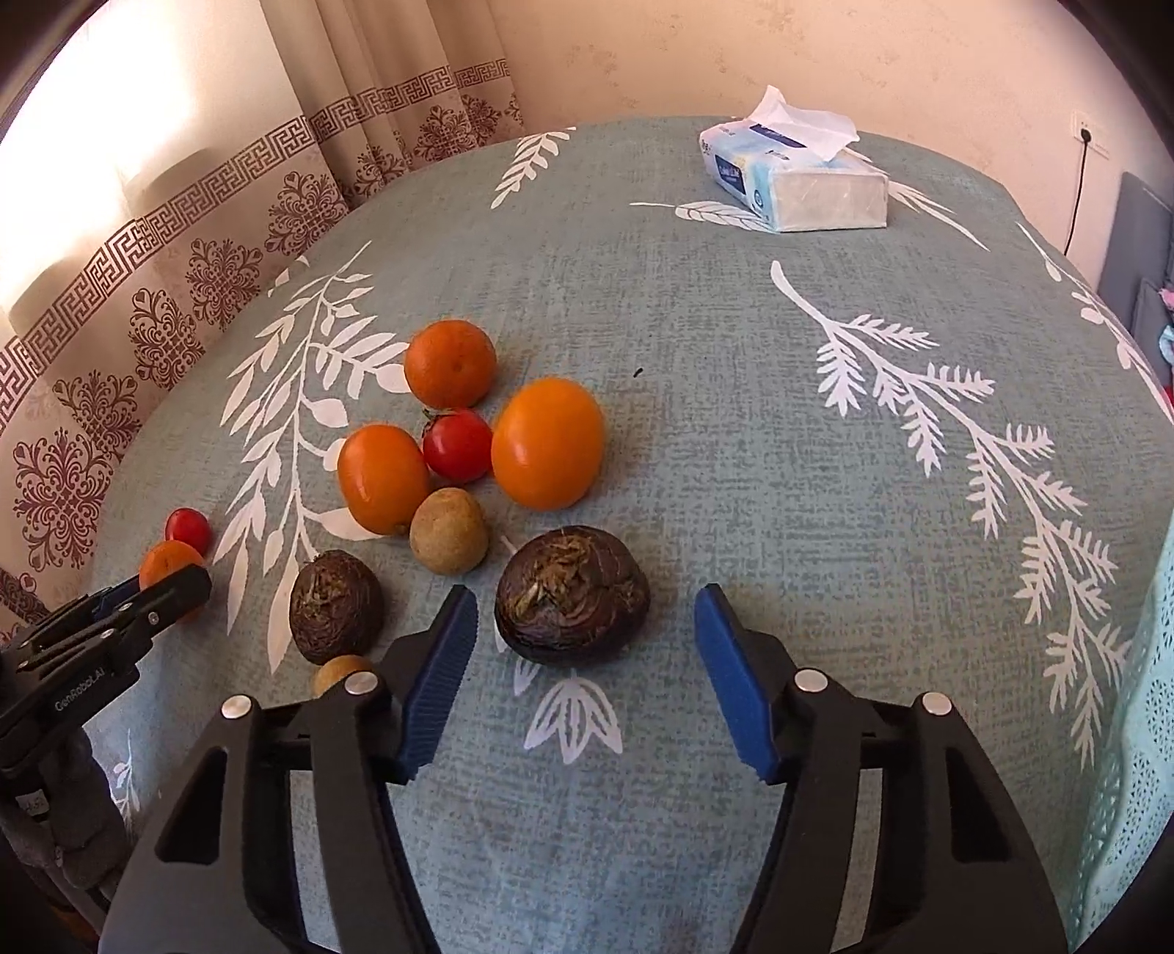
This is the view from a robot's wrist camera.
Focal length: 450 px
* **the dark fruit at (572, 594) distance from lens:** 4 inches
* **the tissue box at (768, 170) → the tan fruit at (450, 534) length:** 10 inches
